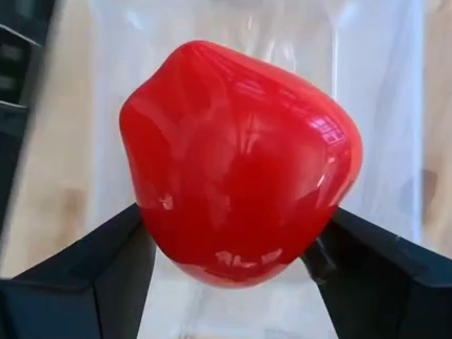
Query: wrist cam says up or down from the gripper axis for the red produce located at (242,161)?
Result: up
Query: If I'm looking through this camera, how far away is the red produce located at (242,161)? Use centimetres.
Result: 7.0 cm
